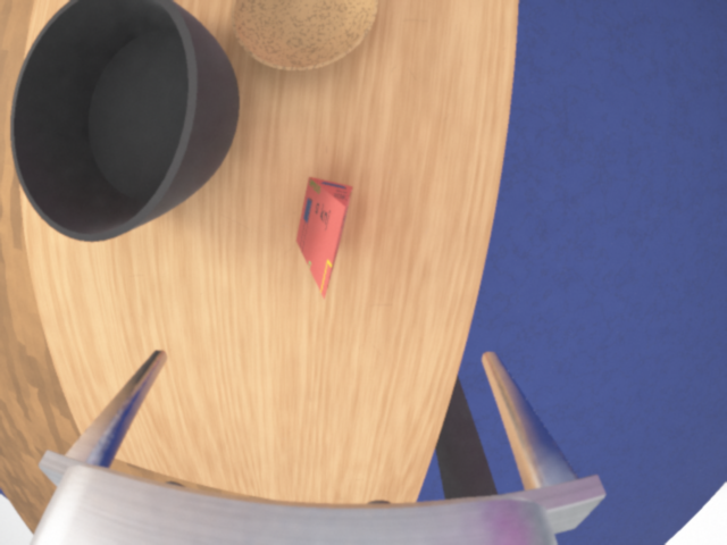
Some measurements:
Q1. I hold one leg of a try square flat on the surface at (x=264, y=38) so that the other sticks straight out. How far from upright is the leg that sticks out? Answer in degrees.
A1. ~37 degrees

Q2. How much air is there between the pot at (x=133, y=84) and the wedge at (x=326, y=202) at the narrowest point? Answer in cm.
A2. ~5.2 cm

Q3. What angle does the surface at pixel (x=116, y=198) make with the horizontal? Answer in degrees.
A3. ~80 degrees

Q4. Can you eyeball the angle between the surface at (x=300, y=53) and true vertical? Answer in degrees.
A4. ~55 degrees

